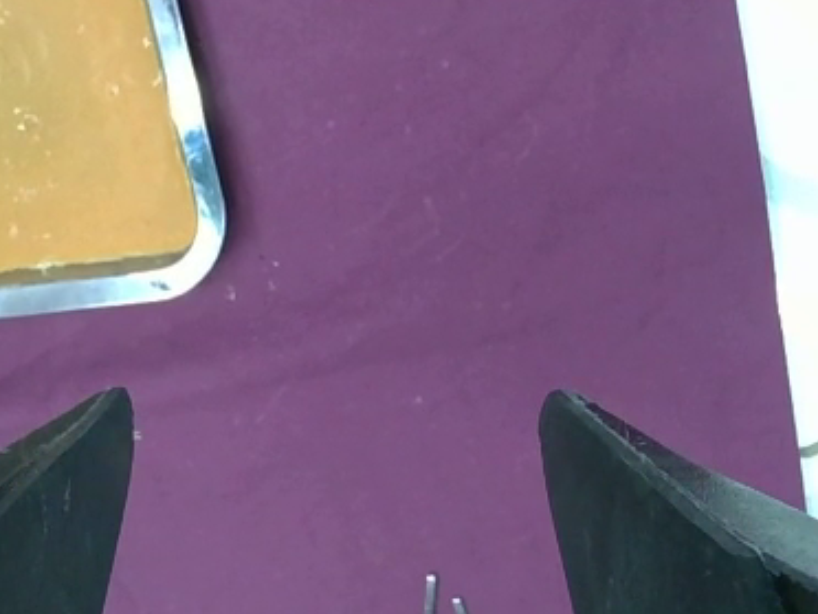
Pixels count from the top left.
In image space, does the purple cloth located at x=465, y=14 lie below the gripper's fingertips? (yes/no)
no

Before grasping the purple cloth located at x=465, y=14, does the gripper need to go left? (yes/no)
no

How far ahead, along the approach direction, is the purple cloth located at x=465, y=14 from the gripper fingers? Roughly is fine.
about 19 centimetres

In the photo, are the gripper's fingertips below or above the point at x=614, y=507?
above

